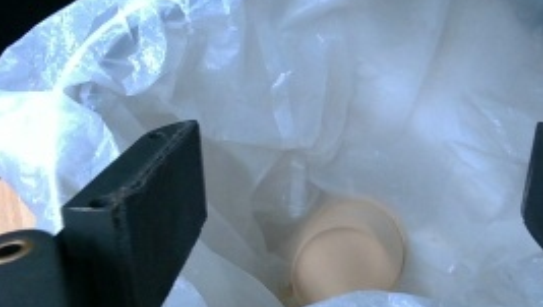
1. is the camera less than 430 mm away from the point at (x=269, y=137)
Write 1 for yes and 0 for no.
1
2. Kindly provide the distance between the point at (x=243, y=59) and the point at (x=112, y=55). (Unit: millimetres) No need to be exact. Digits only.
63
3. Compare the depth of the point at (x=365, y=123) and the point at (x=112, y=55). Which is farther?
point at (x=365, y=123)
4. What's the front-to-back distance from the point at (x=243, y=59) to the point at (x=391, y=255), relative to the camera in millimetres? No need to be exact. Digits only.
78
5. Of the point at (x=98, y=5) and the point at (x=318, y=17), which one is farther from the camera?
point at (x=318, y=17)
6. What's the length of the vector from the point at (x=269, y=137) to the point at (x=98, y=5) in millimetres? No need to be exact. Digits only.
110
